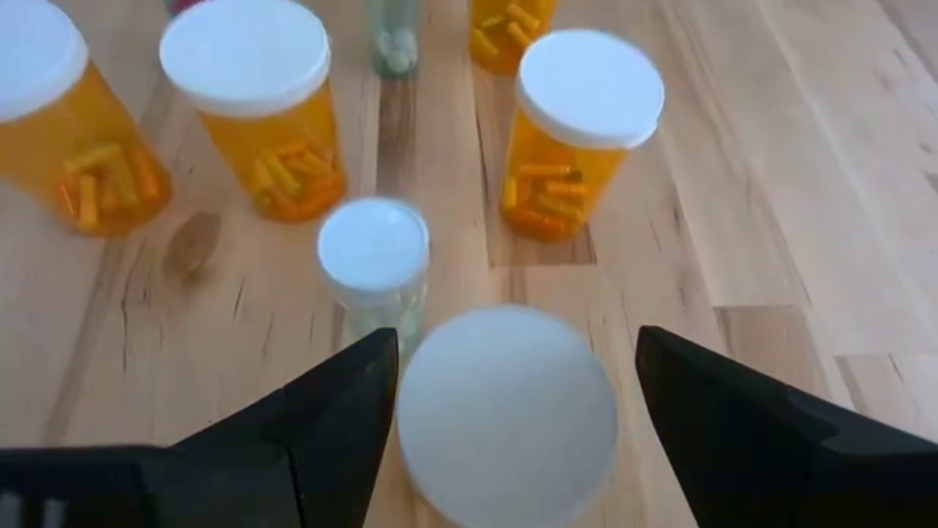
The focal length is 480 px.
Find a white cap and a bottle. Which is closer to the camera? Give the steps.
White cap: at (591, 85), depth ≈ 14.2 cm
Bottle: at (373, 244), depth ≈ 11.3 cm
Compare the depths: 11.3 < 14.2
Closer to the camera: bottle
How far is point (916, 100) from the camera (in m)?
0.26
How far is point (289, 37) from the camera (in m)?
0.14
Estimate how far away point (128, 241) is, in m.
0.17
